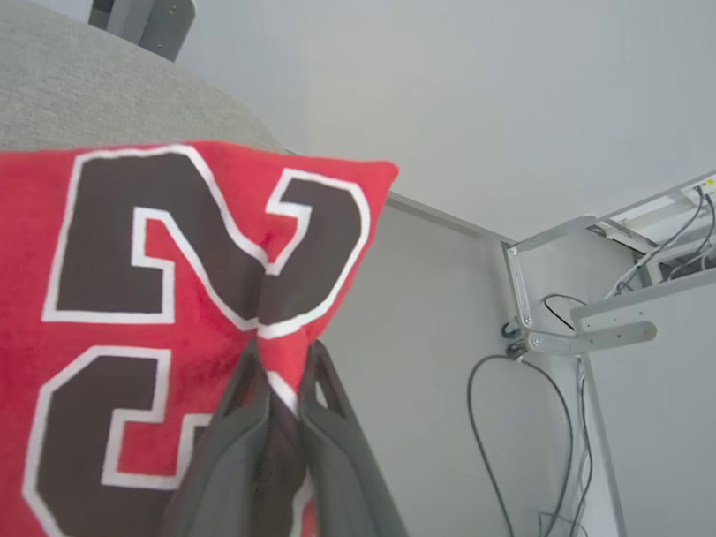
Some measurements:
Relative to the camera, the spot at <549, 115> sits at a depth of 30 inches.
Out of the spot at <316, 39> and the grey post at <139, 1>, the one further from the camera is the spot at <316, 39>.
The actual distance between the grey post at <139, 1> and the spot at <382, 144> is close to 17 inches.
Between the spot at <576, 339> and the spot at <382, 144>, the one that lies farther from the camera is the spot at <576, 339>.
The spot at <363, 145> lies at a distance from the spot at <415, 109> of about 4 inches.
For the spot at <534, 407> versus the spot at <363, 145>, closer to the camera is the spot at <363, 145>.
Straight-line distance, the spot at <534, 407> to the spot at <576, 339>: 7 inches.
